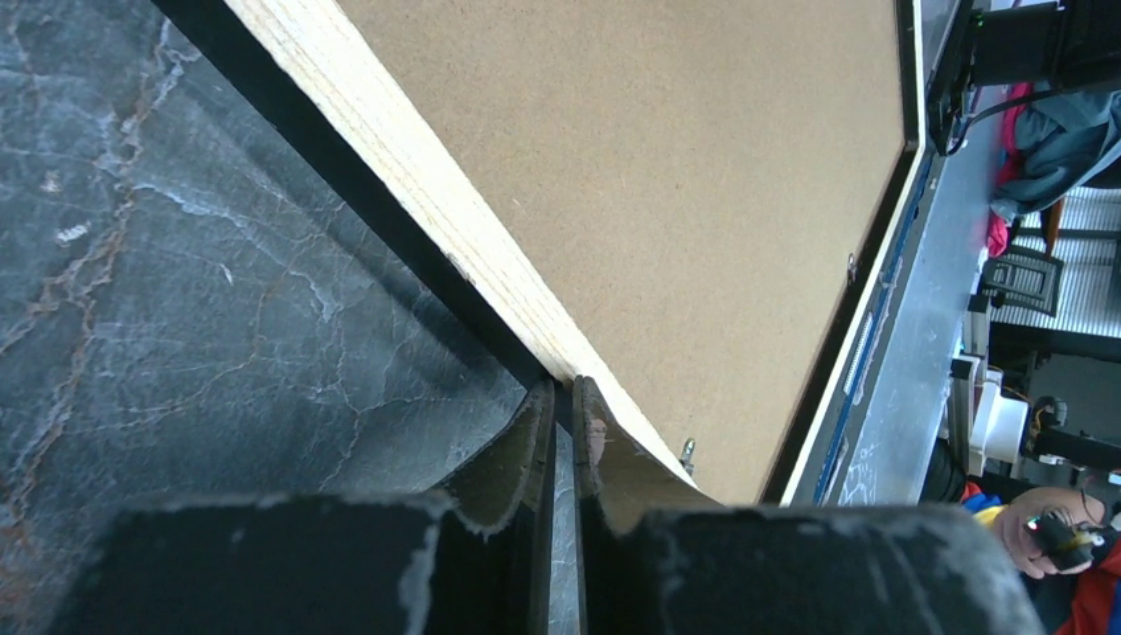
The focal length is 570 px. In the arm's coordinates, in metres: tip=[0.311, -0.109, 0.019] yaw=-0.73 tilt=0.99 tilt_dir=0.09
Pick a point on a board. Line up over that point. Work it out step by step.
Board: at (636, 152)
Where the gripper would land: (525, 378)
Error right in the image ≈ 0.037 m
Error up in the image ≈ 0.062 m
Image right, in the arm's axes = (cos(yaw), sin(yaw)) = (cos(-0.73), sin(-0.73)) = (0.745, -0.667)
Image up, in the arm's axes = (-sin(yaw), cos(yaw)) = (0.667, 0.745)
Move = error right · image right + error up · image up = 0.037 · (0.745, -0.667) + 0.062 · (0.667, 0.745) = (0.069, 0.022) m
New position = tip + move = (0.311, -0.109) + (0.069, 0.022) = (0.380, -0.087) m
Length of the move = √(0.069² + 0.022²) = 0.072 m
Lined up to begin with (within 0.02 m)? 0.072 ≥ 0.02, so no
